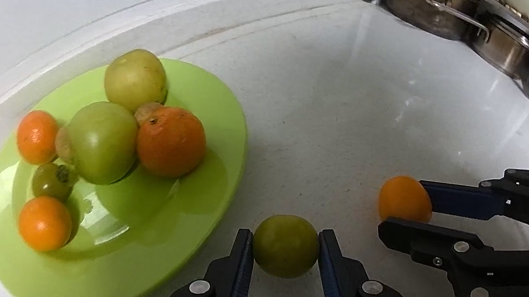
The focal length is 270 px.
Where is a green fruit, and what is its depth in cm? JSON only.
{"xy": [284, 247], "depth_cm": 10.5}
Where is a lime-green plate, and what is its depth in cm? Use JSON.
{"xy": [143, 223], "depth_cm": 13.3}
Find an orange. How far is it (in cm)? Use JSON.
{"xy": [404, 198], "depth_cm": 13.3}
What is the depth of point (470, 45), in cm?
42.5
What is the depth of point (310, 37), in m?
0.311
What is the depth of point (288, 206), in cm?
15.8
